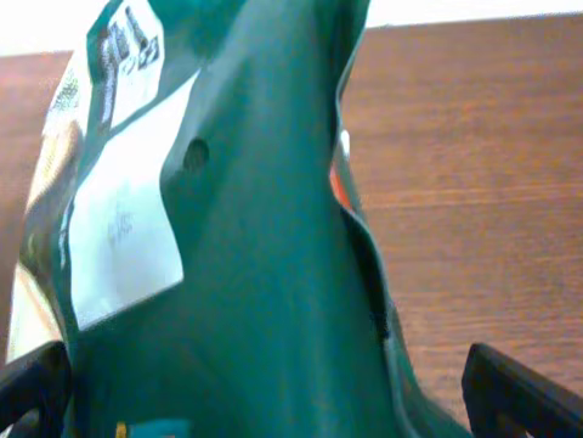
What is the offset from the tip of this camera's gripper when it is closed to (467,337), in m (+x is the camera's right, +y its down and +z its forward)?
(0.088, 0.021, 0.096)

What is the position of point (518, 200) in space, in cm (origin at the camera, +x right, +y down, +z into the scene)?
(12.5, -1.0, 22.4)

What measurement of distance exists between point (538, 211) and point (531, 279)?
0.135 ft

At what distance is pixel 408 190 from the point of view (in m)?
0.227

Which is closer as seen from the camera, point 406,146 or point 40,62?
point 406,146

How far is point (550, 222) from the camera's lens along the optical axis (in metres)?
0.217

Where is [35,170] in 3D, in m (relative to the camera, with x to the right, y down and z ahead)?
(-0.161, -0.030, 0.237)

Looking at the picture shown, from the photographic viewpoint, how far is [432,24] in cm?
29.0

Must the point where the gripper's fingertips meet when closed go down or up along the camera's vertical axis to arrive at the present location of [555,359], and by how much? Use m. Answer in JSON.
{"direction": "down", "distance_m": 0.029}

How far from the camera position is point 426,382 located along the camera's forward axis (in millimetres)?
181

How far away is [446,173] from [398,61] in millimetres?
94

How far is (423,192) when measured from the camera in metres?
0.226

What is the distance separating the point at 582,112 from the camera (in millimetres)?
251

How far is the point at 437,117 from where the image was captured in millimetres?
251

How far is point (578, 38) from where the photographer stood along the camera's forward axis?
0.923ft

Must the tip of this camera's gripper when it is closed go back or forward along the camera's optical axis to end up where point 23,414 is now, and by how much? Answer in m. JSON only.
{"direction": "back", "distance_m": 0.020}

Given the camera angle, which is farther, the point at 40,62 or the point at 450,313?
the point at 40,62

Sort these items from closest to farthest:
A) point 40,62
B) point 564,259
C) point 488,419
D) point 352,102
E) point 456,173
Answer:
point 488,419
point 564,259
point 456,173
point 352,102
point 40,62

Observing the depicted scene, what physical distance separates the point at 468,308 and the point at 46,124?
0.277 metres

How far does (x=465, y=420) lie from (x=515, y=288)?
0.069 metres

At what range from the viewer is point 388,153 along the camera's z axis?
0.785ft

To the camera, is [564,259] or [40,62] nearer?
[564,259]

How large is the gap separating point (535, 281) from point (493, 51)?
0.165 m

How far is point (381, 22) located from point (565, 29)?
127mm

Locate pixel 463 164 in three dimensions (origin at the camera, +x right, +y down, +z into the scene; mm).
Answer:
(100, -32, 235)

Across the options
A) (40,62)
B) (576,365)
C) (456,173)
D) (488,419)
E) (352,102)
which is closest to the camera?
(488,419)

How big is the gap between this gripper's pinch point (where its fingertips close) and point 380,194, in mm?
151
